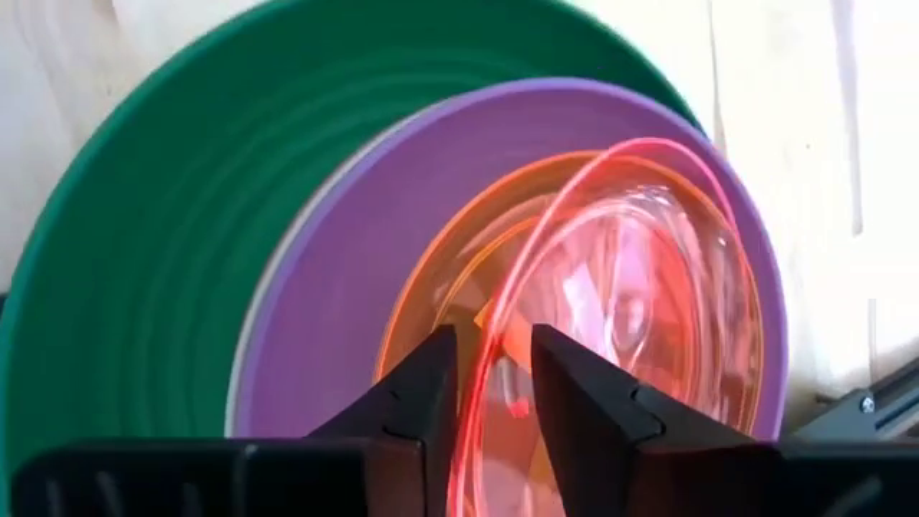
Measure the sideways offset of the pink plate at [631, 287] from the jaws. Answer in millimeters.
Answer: It's 47 millimeters to the right.
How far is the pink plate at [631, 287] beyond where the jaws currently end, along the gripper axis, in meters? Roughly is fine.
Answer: The pink plate at [631, 287] is 0.04 meters ahead.
